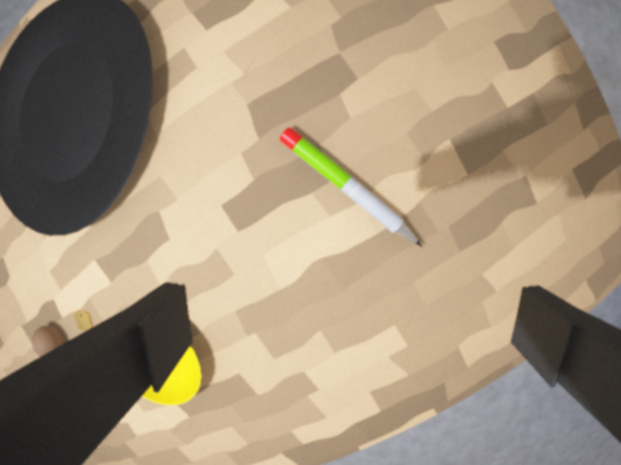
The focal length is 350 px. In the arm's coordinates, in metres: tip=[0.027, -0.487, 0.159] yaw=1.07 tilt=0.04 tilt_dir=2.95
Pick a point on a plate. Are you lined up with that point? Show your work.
Plate: pixel (70, 112)
Where the gripper would land: (342, 223)
Offset right in the image: about -0.272 m
Offset up in the image: about 0.108 m
Image right, in the arm's axes = (cos(yaw), sin(yaw)) = (cos(1.07), sin(1.07)) = (0.480, 0.877)
Image up, in the arm's axes = (-sin(yaw), cos(yaw)) = (-0.877, 0.480)
Move = offset right * image right + offset up * image up = -0.272 * (0.480, 0.877) + 0.108 * (-0.877, 0.480) = (-0.225, -0.187) m
Goal = tip + move = (0.027, -0.487) + (-0.225, -0.187) = (-0.198, -0.674) m
Length of the move = sqrt((-0.225)^2 + (-0.187)^2) = 0.293 m
Lined up (within 0.02 m)? 0.293 >= 0.02, so no
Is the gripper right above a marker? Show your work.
Marker: pixel (346, 183)
Where the gripper would land: (342, 223)
Offset right in the image: about 0.002 m
Offset up in the image: about 0.034 m
Image right, in the arm's axes = (cos(yaw), sin(yaw)) = (cos(1.07), sin(1.07)) = (0.480, 0.877)
Image up, in the arm's axes = (-sin(yaw), cos(yaw)) = (-0.877, 0.480)
Move = offset right * image right + offset up * image up = 0.002 * (0.480, 0.877) + 0.034 * (-0.877, 0.480) = (-0.029, 0.018) m
Goal = tip + move = (0.027, -0.487) + (-0.029, 0.018) = (-0.002, -0.469) m
Length of the move = sqrt((-0.029)^2 + 0.018^2) = 0.034 m
Lined up (within 0.02 m)? 0.034 >= 0.02, so no
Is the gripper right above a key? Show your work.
Key: pixel (84, 320)
Where the gripper would land: (342, 223)
Offset right in the image: about -0.276 m
Offset up in the image: about -0.114 m
Image right, in the arm's axes = (cos(yaw), sin(yaw)) = (cos(1.07), sin(1.07)) = (0.480, 0.877)
Image up, in the arm's axes = (-sin(yaw), cos(yaw)) = (-0.877, 0.480)
Move = offset right * image right + offset up * image up = -0.276 * (0.480, 0.877) + (-0.114) * (-0.877, 0.480) = (-0.033, -0.297) m
Goal = tip + move = (0.027, -0.487) + (-0.033, -0.297) = (-0.006, -0.784) m
Length of the move = sqrt((-0.033)^2 + (-0.297)^2) = 0.299 m
Lined up (within 0.02 m)? 0.299 >= 0.02, so no
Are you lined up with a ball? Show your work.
Ball: pixel (46, 339)
Where the gripper would land: (342, 223)
Offset right in the image: about -0.321 m
Offset up in the image: about -0.134 m
Image right, in the arm's axes = (cos(yaw), sin(yaw)) = (cos(1.07), sin(1.07)) = (0.480, 0.877)
Image up, in the arm's axes = (-sin(yaw), cos(yaw)) = (-0.877, 0.480)
Move = offset right * image right + offset up * image up = -0.321 * (0.480, 0.877) + (-0.134) * (-0.877, 0.480) = (-0.037, -0.346) m
Goal = tip + move = (0.027, -0.487) + (-0.037, -0.346) = (-0.010, -0.833) m
Length of the move = sqrt((-0.037)^2 + (-0.346)^2) = 0.348 m
Lined up (within 0.02 m)? 0.348 >= 0.02, so no
